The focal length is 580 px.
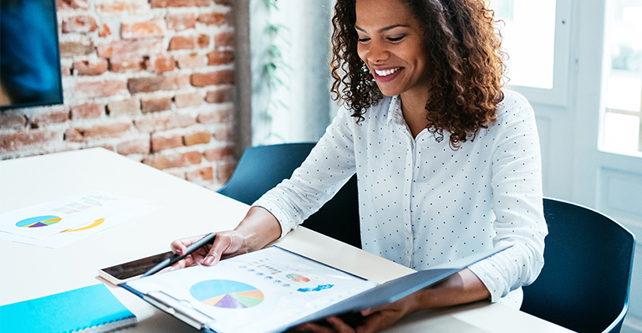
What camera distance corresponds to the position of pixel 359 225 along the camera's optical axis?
1.69 metres

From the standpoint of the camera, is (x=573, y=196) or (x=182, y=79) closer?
(x=573, y=196)

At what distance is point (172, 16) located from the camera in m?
2.61

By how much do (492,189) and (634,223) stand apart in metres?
0.95

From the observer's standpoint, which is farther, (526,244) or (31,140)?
(31,140)

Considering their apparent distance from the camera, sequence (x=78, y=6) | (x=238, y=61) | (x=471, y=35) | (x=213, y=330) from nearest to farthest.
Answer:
(x=213, y=330) → (x=471, y=35) → (x=78, y=6) → (x=238, y=61)

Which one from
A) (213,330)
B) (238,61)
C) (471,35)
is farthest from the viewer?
(238,61)

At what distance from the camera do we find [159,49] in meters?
2.60

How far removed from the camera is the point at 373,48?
1188 mm

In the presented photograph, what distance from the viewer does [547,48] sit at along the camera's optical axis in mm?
2053

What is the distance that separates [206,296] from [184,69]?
6.69 feet

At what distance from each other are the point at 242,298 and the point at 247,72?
6.86 feet

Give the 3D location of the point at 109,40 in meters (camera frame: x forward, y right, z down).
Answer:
(2.47, -0.91, -0.54)

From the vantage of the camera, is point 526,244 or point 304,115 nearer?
point 526,244

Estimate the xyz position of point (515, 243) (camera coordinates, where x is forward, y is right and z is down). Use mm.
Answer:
(986, 333, 132)

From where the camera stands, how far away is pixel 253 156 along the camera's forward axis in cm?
179

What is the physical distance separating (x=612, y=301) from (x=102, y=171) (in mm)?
1337

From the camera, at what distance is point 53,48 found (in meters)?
2.30

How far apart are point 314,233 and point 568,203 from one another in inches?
20.9

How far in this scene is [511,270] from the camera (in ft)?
3.08

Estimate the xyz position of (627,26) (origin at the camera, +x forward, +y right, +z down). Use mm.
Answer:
(1811, 963, -440)

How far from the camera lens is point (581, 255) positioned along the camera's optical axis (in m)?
1.15

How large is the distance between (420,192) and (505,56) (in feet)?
1.33
